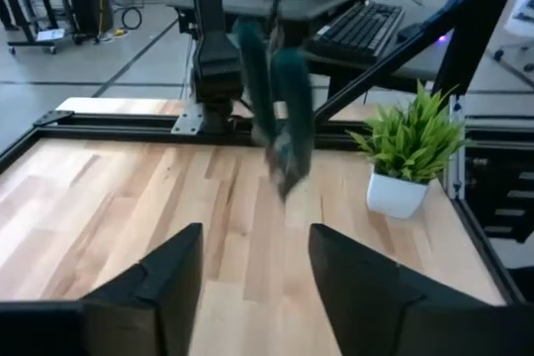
Question: Checking alignment with the white pot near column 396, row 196: does the arm go left or right?
Answer: right

Question: How far should the end effector advance along its axis to be level with the white pot?
Answer: roughly 282 millimeters

